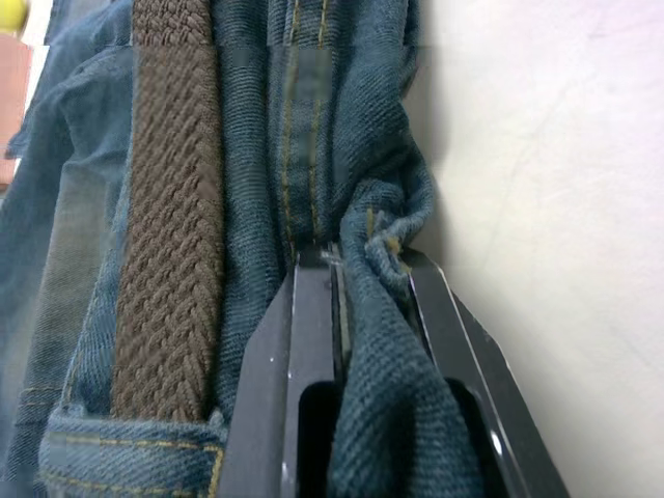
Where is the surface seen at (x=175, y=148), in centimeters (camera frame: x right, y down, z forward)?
(-3.8, -2.4, 10.0)

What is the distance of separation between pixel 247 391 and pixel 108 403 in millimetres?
38

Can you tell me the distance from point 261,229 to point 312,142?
24mm

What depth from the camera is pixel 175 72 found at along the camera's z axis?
0.106m

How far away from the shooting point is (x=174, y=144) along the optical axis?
100 millimetres

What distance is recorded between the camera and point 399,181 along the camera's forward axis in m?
0.092

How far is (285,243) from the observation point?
0.097 metres

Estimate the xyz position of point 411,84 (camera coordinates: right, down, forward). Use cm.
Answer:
(2.3, -4.5, 11.2)

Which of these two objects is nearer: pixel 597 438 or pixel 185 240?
pixel 597 438

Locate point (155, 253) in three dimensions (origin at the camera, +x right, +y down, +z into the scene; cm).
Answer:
(-3.9, 0.1, 9.0)

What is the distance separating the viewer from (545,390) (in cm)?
7.7

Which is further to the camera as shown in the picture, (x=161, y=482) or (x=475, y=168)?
(x=475, y=168)

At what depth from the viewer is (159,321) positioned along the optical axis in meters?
0.084

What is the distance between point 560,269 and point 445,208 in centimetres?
2.9

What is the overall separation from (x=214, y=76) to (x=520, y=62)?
2.97 inches

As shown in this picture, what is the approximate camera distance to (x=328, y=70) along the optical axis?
9.9 cm

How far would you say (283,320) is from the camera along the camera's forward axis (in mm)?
67

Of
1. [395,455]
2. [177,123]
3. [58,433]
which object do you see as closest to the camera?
[395,455]

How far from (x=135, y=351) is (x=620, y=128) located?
0.106m

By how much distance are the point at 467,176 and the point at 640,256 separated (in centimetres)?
3.8

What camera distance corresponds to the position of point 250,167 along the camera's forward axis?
0.100 metres

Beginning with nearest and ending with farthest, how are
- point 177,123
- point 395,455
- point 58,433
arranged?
1. point 395,455
2. point 58,433
3. point 177,123
